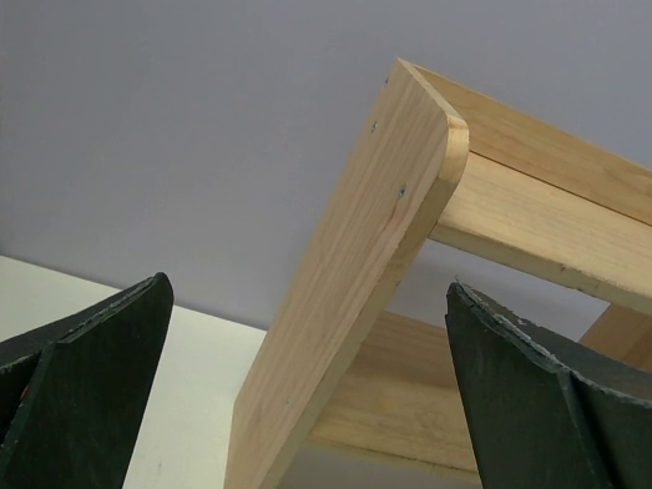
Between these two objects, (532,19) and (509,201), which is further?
(532,19)

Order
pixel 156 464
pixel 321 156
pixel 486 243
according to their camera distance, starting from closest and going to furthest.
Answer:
pixel 486 243 < pixel 156 464 < pixel 321 156

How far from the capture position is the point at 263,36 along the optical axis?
569 millimetres

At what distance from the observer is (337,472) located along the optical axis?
2.072ft

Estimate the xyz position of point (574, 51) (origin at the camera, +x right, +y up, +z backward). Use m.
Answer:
(0.306, 0.238, -0.592)

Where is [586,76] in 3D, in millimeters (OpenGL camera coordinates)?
(331, 213, -610)

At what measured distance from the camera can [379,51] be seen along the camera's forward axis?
1.914ft

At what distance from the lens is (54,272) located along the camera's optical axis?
716 mm

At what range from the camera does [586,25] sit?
576mm

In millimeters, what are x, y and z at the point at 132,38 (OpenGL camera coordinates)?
(-226, 242, -563)

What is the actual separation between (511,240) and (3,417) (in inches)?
11.48

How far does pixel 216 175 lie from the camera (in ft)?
2.165

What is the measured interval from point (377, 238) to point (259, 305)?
18.69 inches

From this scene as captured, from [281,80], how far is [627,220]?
1.380 ft

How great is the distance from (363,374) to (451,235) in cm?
22.8

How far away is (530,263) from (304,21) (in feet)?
1.317

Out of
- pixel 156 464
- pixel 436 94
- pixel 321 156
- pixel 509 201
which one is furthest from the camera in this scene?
pixel 321 156

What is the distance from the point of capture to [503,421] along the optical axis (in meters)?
0.103

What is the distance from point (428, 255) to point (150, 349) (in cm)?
64.3

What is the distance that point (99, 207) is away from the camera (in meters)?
0.677

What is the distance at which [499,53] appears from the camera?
1.936 ft

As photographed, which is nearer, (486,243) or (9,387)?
(9,387)

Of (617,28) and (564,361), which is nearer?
(564,361)
